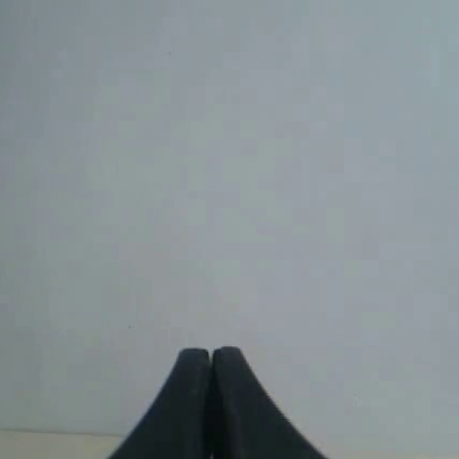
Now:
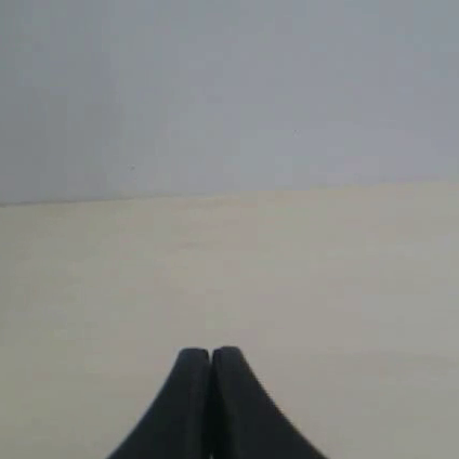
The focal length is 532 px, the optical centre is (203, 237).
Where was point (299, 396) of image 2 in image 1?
out of view
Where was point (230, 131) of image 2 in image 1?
[291, 392]
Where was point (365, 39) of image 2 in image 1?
[420, 328]
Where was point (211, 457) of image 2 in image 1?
on the gripper
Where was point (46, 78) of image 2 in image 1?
[133, 330]
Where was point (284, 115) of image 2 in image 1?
[343, 384]
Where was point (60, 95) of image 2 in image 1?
[143, 345]
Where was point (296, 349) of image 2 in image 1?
out of view
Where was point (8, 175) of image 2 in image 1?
[83, 409]
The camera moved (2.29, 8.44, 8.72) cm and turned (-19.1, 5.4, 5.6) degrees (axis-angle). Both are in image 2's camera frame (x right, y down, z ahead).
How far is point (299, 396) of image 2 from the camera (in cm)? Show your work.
Same point in image 1: out of view, so can't triangulate
Depth by eye ≈ 38.3 cm
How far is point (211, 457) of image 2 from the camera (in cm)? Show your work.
Same point in image 1: it moves with the camera, so can't triangulate
Depth by eye ≈ 10.6 cm
